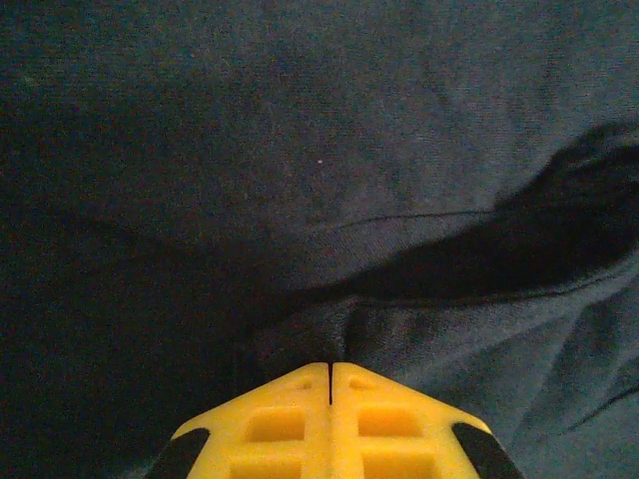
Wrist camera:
depth from camera for pixel (303, 37)
Answer in a sentence.

I'd estimate 84 mm.

Is pixel (476, 293) set back farther from the camera than pixel (174, 41)?

yep

Report the depth value at pixel (284, 98). Answer in a sentence.

It's about 85 mm away.

